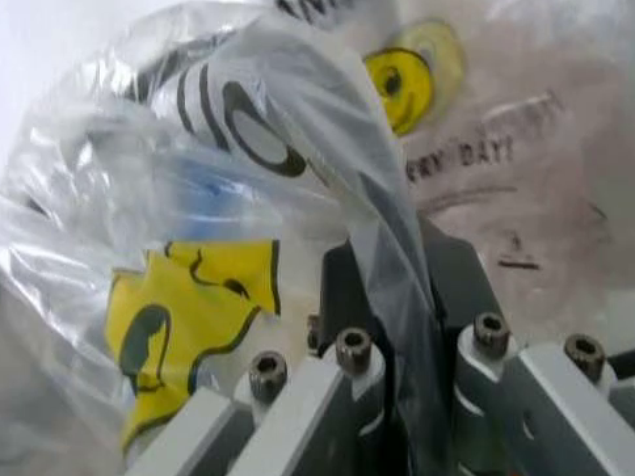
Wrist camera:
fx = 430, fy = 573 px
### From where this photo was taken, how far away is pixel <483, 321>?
9.1 centimetres

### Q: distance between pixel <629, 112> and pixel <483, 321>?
20.7 centimetres

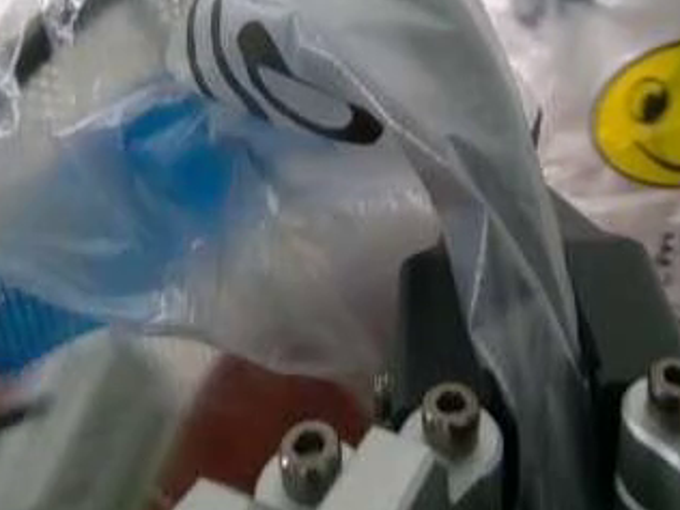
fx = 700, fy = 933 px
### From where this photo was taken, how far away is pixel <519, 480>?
9.6 centimetres

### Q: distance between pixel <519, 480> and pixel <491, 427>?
1.0 centimetres

